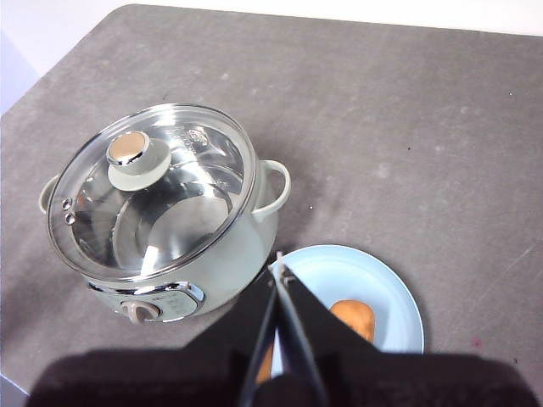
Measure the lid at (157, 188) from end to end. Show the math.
Actual size ~ 23.6 cm
Endpoints: (53, 241), (249, 143)
Apparent size = sqrt((249 - 53)**2 + (241 - 143)**2) = 219 px
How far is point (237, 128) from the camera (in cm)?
45.1
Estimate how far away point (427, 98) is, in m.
0.600
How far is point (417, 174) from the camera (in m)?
0.529
